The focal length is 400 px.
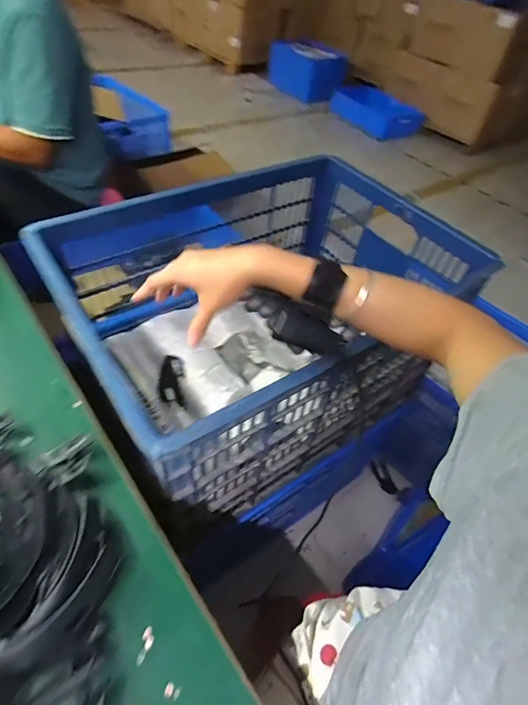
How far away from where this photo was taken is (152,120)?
198.7 centimetres

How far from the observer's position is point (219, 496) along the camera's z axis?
2.115ft

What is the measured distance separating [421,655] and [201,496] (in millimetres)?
416

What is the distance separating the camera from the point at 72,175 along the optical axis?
108.8cm

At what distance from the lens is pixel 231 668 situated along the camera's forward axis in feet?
1.128

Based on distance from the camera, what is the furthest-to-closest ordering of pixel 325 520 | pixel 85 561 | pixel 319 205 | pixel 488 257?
pixel 325 520, pixel 319 205, pixel 488 257, pixel 85 561

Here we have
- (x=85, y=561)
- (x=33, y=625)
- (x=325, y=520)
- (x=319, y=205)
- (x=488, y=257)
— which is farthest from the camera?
(x=325, y=520)

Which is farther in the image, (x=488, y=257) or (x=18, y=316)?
(x=488, y=257)

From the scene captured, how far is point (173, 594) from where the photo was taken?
1.213 feet

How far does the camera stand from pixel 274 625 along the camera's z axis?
90.7cm

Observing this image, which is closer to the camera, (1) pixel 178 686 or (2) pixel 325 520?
(1) pixel 178 686

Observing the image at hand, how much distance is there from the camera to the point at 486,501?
0.203 meters

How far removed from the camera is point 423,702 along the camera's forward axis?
219mm

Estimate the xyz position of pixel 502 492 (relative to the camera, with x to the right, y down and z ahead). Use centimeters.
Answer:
(11.6, 6.8, 19.3)

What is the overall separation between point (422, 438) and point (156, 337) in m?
0.757

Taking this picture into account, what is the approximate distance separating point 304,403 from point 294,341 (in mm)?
183

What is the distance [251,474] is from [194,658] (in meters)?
0.325

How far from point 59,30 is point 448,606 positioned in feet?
3.841

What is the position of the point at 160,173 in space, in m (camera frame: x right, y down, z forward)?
(-0.524, -0.902, 2.012)

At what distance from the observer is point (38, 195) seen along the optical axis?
3.391 ft

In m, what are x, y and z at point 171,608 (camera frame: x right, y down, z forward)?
(-0.084, 0.233, 0.363)

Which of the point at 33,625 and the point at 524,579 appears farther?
the point at 33,625

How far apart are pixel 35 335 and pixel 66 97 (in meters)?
0.665
